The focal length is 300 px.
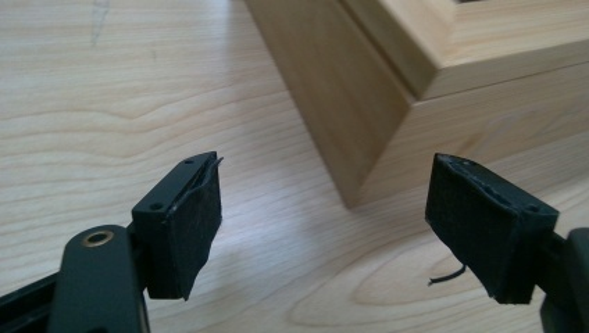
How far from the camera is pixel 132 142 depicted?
5.98 inches

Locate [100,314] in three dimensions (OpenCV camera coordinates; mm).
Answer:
(-31, 24, 48)

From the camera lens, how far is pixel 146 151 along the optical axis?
15.0 centimetres

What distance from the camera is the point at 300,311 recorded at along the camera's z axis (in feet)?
0.40

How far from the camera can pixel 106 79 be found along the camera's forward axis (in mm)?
171

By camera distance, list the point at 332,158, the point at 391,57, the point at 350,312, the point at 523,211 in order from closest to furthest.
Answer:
the point at 523,211
the point at 391,57
the point at 350,312
the point at 332,158

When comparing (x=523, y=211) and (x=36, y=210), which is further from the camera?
(x=36, y=210)

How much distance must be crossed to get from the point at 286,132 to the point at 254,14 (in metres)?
0.10

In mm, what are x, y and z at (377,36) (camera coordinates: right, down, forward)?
(25, -40, 92)

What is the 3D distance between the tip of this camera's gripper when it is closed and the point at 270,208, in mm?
38

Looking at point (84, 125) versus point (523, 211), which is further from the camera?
point (84, 125)

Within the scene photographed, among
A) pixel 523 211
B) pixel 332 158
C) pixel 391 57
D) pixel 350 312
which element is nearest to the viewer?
pixel 523 211

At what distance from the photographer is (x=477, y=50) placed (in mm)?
80

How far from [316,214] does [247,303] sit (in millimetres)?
49

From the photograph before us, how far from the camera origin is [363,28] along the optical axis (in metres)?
0.10

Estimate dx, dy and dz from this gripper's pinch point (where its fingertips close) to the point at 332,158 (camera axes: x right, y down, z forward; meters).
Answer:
(0.009, -0.011, 0.033)

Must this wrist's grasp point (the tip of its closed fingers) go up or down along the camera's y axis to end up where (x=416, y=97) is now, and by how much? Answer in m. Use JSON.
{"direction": "up", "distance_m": 0.027}

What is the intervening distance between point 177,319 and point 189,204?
68 millimetres

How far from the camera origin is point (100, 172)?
0.14m

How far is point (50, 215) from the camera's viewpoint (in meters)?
0.13

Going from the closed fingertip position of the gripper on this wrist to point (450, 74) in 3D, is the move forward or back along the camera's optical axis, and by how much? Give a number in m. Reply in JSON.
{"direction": "back", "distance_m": 0.035}

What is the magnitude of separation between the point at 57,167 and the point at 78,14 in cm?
12.1

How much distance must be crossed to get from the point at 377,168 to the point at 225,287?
0.253ft

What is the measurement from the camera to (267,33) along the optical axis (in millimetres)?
193

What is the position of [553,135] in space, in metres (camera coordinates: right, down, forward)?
(0.150, -0.018, 0.173)

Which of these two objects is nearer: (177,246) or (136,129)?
(177,246)

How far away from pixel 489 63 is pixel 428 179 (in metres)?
0.08
